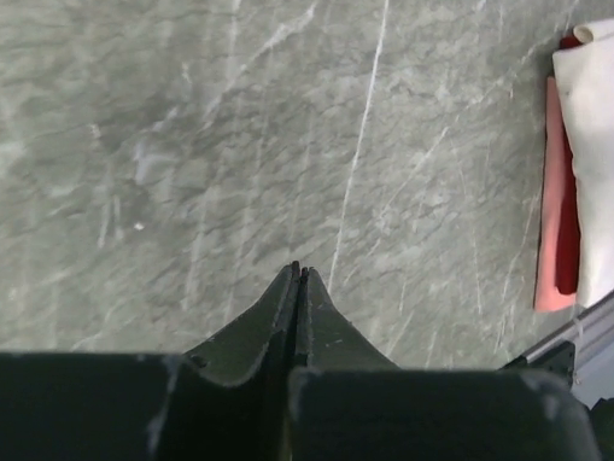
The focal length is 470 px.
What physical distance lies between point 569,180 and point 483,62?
152mm

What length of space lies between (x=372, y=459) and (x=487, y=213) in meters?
0.427

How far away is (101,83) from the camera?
0.240 metres

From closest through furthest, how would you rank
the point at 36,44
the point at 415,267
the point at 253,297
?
the point at 36,44
the point at 253,297
the point at 415,267

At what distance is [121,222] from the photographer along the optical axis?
0.261 metres

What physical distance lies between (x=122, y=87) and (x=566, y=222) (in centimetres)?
40.8

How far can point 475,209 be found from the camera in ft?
1.363

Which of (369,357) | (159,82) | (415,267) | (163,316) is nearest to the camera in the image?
(369,357)

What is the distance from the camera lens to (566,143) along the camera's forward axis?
435 mm

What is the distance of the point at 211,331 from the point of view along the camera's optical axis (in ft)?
1.003

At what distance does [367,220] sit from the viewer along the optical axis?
352mm

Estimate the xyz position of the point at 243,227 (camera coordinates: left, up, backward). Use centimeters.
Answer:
(4.0, 0.2, -30.0)

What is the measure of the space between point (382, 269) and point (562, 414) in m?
0.344

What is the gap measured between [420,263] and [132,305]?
0.229 meters

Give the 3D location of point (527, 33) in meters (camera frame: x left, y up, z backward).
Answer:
(-0.193, 0.172, -0.400)

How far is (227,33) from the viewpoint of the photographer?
268 mm

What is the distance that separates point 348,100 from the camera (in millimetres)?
320

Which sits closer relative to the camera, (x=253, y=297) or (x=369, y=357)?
(x=369, y=357)

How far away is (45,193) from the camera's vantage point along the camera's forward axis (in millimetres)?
239

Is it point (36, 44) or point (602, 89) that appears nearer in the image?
point (36, 44)

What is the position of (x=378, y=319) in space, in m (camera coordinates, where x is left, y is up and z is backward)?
(-0.058, -0.072, -0.382)

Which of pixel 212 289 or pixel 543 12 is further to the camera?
pixel 543 12

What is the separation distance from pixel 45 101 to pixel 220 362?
208 mm
